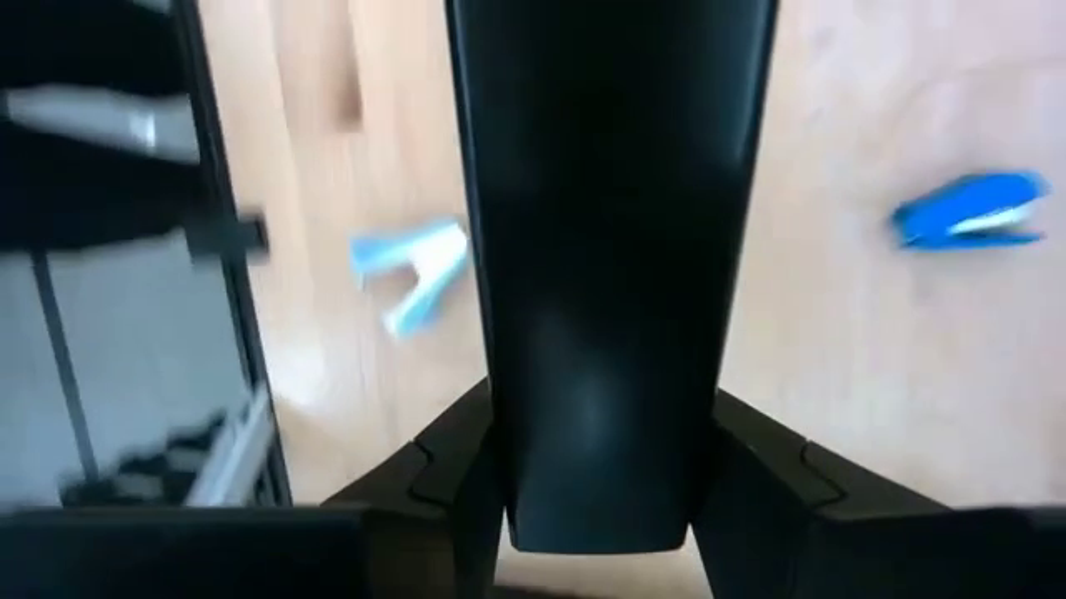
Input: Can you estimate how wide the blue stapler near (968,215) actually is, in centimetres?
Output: Approx. 2.4 centimetres
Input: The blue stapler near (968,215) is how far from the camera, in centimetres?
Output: Approx. 17.8 centimetres
